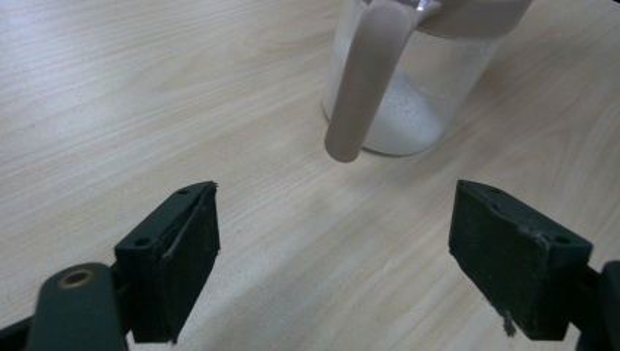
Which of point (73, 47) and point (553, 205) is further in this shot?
point (73, 47)

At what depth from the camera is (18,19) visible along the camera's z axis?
0.215m

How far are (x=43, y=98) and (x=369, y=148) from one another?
0.188m

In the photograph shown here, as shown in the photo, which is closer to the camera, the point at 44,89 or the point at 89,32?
the point at 44,89

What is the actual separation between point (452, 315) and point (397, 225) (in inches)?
1.80

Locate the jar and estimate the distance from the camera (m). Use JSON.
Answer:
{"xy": [410, 103], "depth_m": 0.157}

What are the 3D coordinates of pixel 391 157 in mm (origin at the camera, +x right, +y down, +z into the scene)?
(48, -11, 187)

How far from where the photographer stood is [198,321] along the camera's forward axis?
12.2 centimetres

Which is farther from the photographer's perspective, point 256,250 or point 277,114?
point 277,114

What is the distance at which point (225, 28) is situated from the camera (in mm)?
245

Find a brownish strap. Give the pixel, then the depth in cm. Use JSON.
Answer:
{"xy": [366, 81], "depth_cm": 11.5}

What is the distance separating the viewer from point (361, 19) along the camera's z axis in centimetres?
10.8

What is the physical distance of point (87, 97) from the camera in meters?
0.183

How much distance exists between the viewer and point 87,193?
0.484ft

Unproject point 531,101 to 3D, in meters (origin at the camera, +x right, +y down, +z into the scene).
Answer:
(0.170, -0.057, 0.241)

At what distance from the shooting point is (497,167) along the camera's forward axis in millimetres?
194

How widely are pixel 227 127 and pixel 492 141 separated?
0.170 metres

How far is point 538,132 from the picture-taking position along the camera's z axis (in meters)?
0.220

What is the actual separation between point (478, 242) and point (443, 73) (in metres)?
0.089
